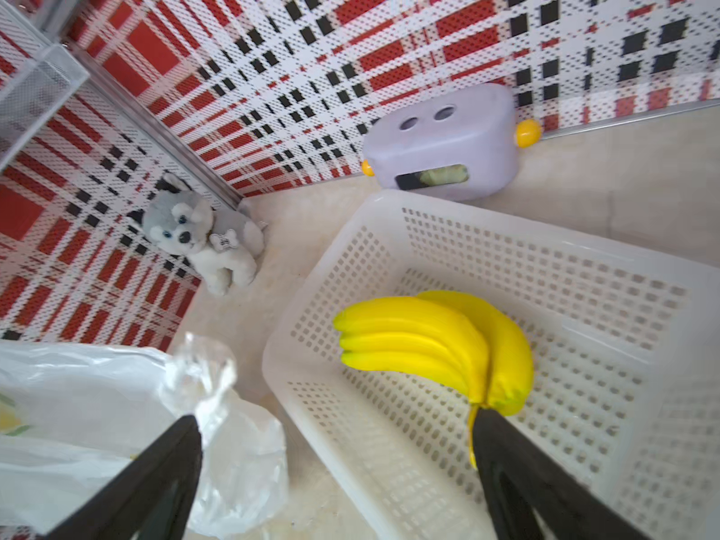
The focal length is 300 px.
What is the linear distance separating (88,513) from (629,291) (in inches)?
13.25

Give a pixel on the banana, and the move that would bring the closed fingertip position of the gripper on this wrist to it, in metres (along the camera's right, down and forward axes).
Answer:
(427, 345), offset (0.075, 0.022, 0.221)

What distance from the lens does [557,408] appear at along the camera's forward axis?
0.992 feet

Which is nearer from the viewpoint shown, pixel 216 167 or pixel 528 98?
pixel 528 98

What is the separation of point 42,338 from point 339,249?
581 mm

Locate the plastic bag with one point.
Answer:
(39, 421)

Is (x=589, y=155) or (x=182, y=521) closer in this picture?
(x=182, y=521)

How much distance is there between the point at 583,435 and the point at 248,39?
2.051 ft

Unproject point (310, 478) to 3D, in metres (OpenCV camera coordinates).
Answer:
(-0.063, 0.240, 0.374)

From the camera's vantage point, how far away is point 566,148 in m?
0.428

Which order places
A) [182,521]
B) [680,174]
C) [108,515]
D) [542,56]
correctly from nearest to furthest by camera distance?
[108,515] < [182,521] < [680,174] < [542,56]

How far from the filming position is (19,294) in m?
0.478

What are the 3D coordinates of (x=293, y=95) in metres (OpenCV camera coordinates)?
(-0.121, -0.292, 0.530)

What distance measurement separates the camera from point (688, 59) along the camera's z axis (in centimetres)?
37.9

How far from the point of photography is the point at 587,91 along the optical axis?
0.434m

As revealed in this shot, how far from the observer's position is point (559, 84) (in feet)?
1.424

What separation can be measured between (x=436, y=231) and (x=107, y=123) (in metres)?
0.697

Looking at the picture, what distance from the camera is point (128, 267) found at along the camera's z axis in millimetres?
622

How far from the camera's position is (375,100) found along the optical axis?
0.511 m
